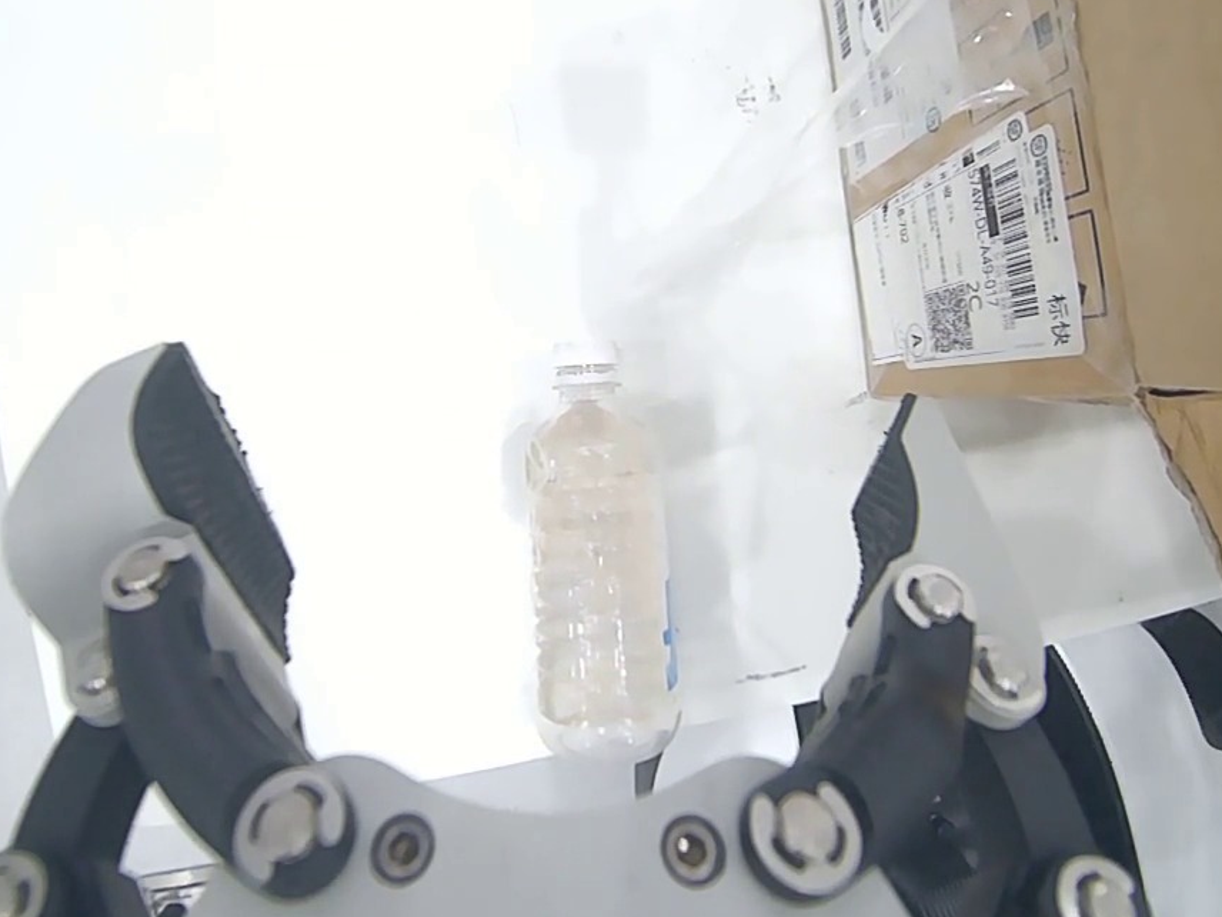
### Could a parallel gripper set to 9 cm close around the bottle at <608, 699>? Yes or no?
Yes.

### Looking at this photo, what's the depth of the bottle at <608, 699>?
The estimated depth of the bottle at <608, 699> from the camera is 28 cm.

